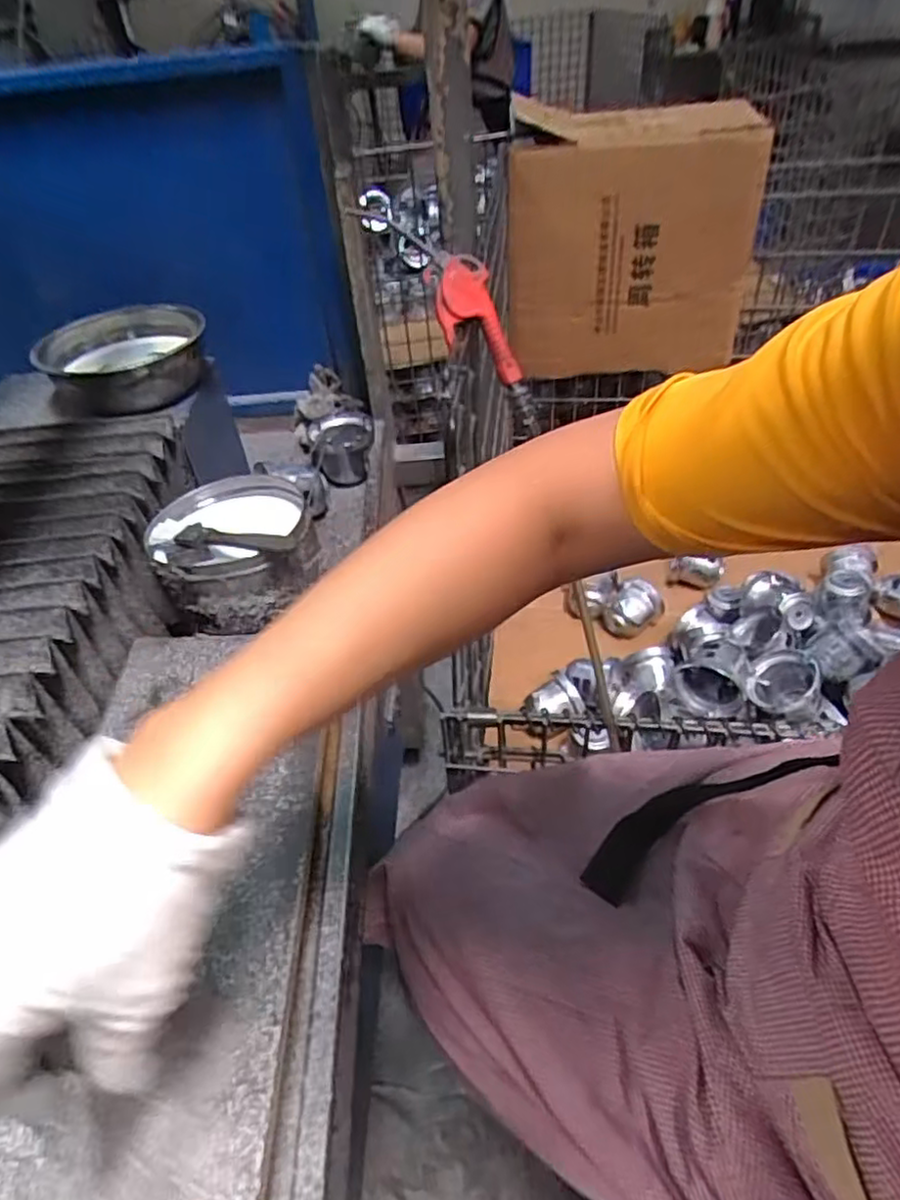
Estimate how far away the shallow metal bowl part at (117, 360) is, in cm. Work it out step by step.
Edges: (29, 361), (204, 336)
Physical size ≈ 20.8 cm
Size in pixels = sqrt((204 - 29)^2 + (361 - 336)^2) = 177 px
Focal length ≈ 690 px
Depth = focal length * physical size / size in pixels = 690 * 20.8 / 177 = 81.1 cm
